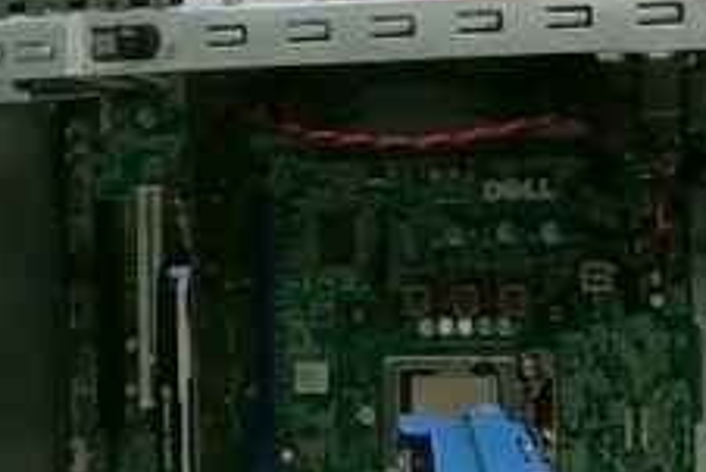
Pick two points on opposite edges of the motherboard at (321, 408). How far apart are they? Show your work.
Physical span ~ 24.2 cm
Edge pixels: (70, 413), (695, 403)
Span in pixels = sqrt((695 - 70)**2 + (413 - 403)**2) = 625 px
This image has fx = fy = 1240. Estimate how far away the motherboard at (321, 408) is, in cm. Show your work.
Distance = focal length * physical span / span in pixels = 1240 * 24.2 / 625 = 48.0 cm
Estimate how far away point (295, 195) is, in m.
0.473
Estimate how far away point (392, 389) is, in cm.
46.2
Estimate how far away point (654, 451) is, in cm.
45.0
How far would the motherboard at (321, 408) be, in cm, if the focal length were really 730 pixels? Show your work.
Distance = focal length * physical span / span in pixels = 730 * 24.2 / 625 = 28.3 cm
